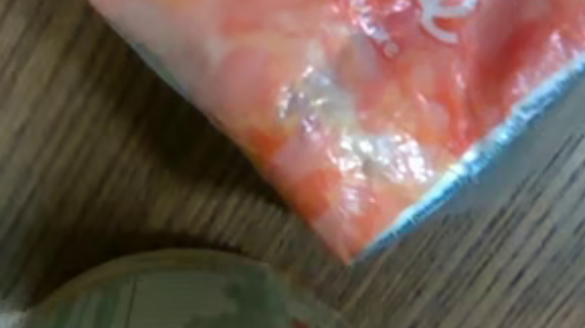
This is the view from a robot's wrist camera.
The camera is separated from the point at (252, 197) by 11.1 cm.
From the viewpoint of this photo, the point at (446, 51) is 8.6 cm away.
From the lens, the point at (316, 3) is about 8.3 cm away.
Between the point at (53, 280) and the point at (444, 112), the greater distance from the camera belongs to the point at (53, 280).
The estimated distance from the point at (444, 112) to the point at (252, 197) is 3.7 cm.
